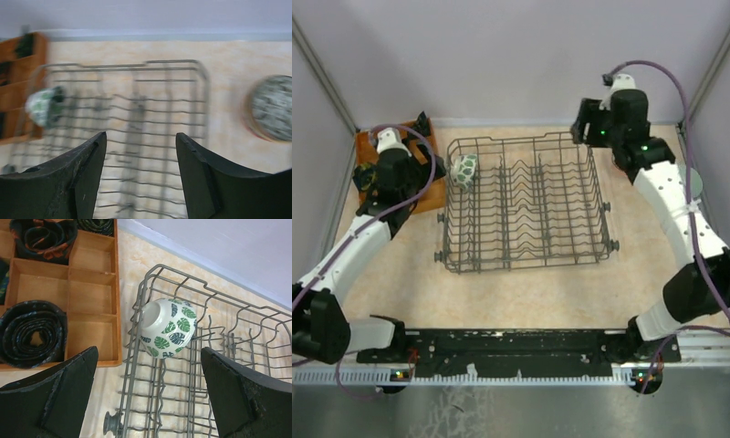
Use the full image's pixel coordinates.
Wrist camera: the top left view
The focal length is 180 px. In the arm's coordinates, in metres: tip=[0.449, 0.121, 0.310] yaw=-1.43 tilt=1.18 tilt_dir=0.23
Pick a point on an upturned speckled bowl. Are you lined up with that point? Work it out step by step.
Upturned speckled bowl: pixel (271, 107)
Spot straight below the gripper: (170, 154)
Gap right in the image ≈ 0.206 m
Gap up in the image ≈ 0.083 m
Image right, in the arm's axes = (cos(yaw), sin(yaw)) = (cos(-1.43), sin(-1.43)) = (0.140, -0.990)
Image up, in the arm's axes = (-sin(yaw), cos(yaw)) = (0.990, 0.140)
Move = gap right × image right + gap up × image up = 0.206 × (0.140, -0.990) + 0.083 × (0.990, 0.140) = (0.111, -0.192) m
Goal = tip + move = (0.449, 0.121) + (0.111, -0.192) = (0.560, -0.071) m
Distance to move = √(0.111² + (-0.192)²) = 0.222 m
Lined up (within 0.02 m)? 0.222 ≥ 0.02, so no
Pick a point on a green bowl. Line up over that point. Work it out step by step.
Green bowl: pixel (43, 107)
Spot straight below the gripper: (170, 154)
Gap right in the image ≈ -0.275 m
Gap up in the image ≈ 0.103 m
Image right, in the arm's axes = (cos(yaw), sin(yaw)) = (cos(-1.43), sin(-1.43)) = (0.140, -0.990)
Image up, in the arm's axes = (-sin(yaw), cos(yaw)) = (0.990, 0.140)
Move = gap right × image right + gap up × image up = -0.275 × (0.140, -0.990) + 0.103 × (0.990, 0.140) = (0.063, 0.287) m
Goal = tip + move = (0.449, 0.121) + (0.063, 0.287) = (0.512, 0.408) m
Distance to move = √(0.063² + 0.287²) = 0.294 m
Lined up before the move (within 0.02 m)? 0.294 ≥ 0.02, so no
